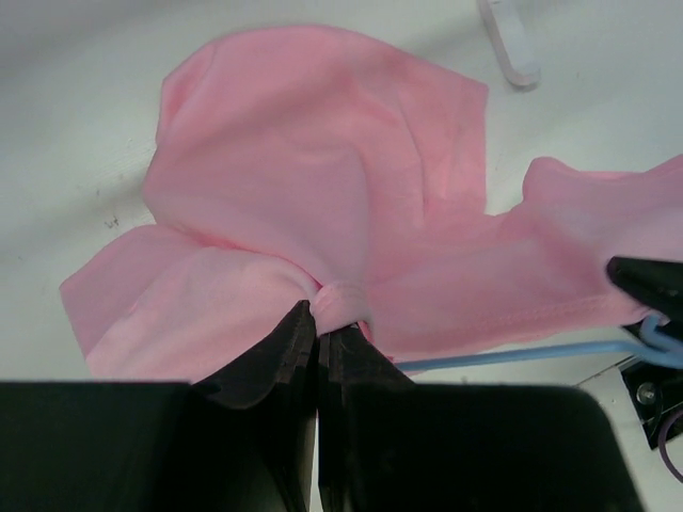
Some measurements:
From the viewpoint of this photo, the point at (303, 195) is 45.2 cm away.
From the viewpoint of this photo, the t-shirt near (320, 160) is 46.1 cm away.
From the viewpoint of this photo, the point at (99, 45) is 44.0 cm away.
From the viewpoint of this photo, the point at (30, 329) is 44.8 cm away.
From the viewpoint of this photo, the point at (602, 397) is 52.3 cm away.
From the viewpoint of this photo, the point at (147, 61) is 44.6 cm away.
